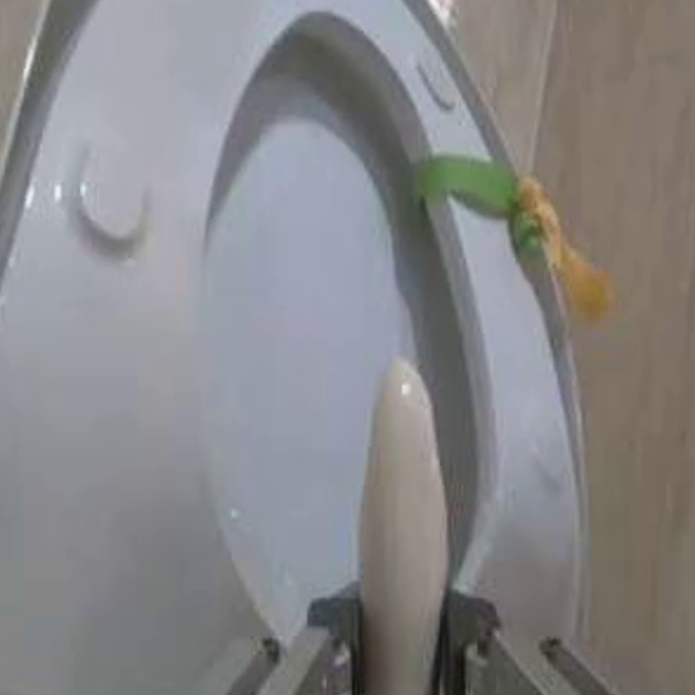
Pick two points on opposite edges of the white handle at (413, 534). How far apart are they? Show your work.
True span: about 2.1 cm
Endpoints: (360, 534), (447, 534)
Span in the image = 447 - 360 = 87 px
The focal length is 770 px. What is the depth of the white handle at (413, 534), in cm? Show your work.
Depth = focal length * true span / span in the image = 770 * 2.1 / 87 = 18.6 cm
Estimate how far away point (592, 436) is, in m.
0.896
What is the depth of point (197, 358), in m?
0.344
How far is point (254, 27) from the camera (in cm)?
43.6
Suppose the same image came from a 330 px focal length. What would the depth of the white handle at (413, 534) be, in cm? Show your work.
Depth = focal length * true span / span in the image = 330 * 2.1 / 87 = 8.0 cm
